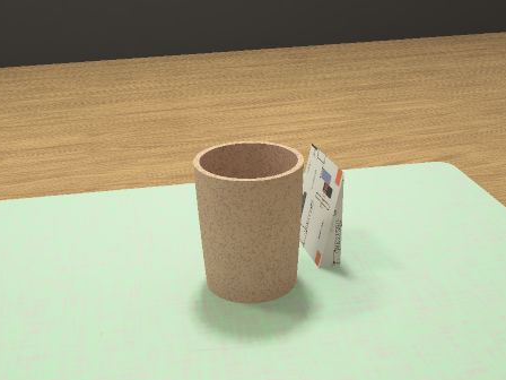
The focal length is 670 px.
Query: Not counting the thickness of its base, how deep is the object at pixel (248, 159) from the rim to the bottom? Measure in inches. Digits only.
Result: 3
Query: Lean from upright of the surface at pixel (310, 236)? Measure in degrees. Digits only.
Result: 13
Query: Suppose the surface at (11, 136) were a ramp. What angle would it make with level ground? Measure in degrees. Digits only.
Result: 0
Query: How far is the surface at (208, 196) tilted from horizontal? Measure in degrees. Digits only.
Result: 88
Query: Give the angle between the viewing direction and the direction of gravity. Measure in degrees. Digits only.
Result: 66
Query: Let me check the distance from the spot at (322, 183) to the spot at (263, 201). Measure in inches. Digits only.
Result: 3
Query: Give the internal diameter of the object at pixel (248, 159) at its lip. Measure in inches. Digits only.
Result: 2
